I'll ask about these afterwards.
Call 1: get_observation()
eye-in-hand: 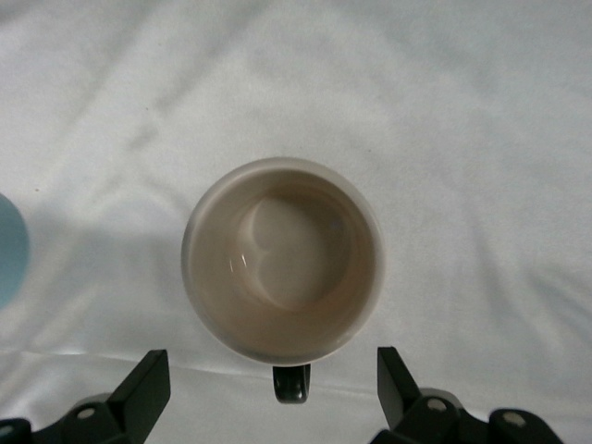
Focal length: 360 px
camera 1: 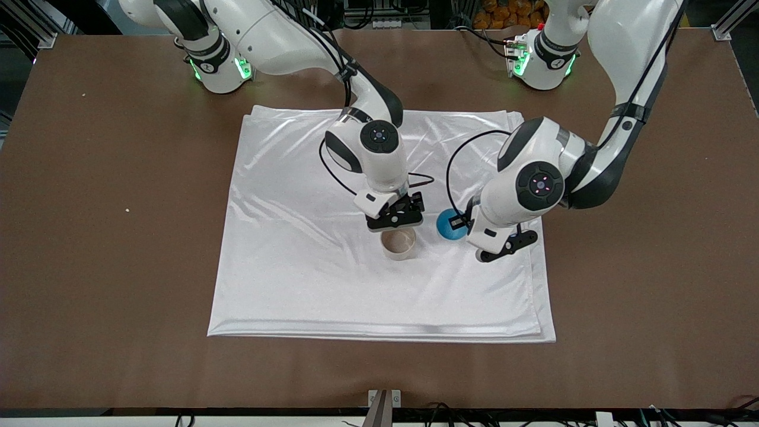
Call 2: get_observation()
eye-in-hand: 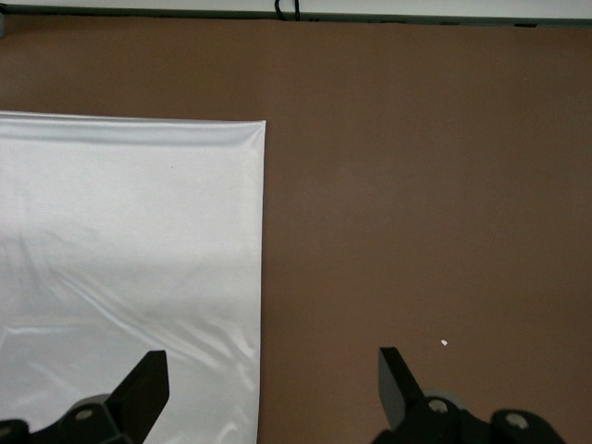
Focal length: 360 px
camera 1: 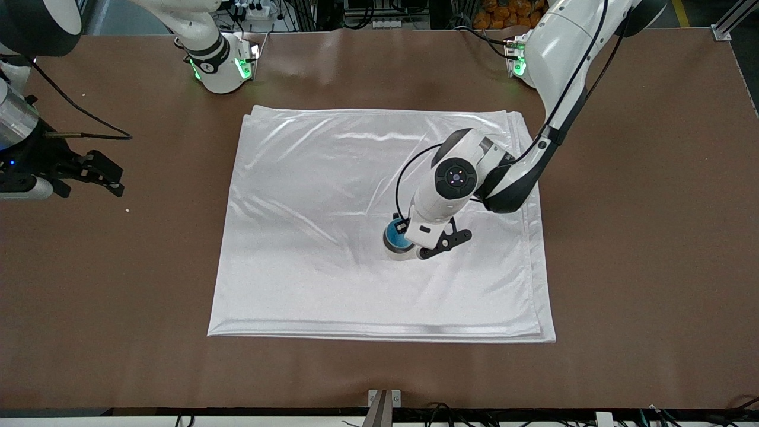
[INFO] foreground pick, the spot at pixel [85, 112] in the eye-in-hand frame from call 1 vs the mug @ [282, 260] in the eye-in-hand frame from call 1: the mug @ [282, 260] in the eye-in-hand frame from call 1
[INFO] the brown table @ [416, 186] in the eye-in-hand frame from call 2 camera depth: 53 centimetres
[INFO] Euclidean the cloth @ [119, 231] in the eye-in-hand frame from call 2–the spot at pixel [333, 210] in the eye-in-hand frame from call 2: 32 centimetres
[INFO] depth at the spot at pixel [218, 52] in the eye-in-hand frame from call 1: 28 centimetres
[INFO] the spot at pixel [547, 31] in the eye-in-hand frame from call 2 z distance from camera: 53 centimetres
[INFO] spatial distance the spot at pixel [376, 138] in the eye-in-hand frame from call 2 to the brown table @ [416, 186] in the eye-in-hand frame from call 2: 9 centimetres
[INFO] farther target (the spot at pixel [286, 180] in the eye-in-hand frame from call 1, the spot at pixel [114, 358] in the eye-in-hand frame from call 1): the spot at pixel [114, 358] in the eye-in-hand frame from call 1
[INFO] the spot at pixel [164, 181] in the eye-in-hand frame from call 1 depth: 29 centimetres
